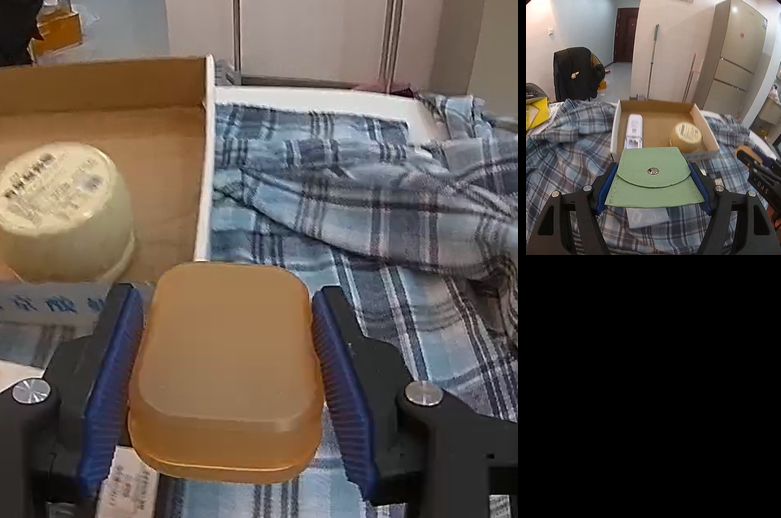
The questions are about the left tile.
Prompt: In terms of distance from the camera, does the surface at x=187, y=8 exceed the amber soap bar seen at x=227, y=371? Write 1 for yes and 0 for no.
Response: 1

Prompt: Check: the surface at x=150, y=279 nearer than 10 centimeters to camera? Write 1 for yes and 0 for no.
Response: 0

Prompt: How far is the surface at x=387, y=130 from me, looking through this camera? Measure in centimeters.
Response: 33.1 centimeters

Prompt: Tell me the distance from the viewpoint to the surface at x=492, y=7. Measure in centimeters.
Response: 96.8 centimeters

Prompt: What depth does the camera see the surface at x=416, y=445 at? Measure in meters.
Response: 0.076 meters

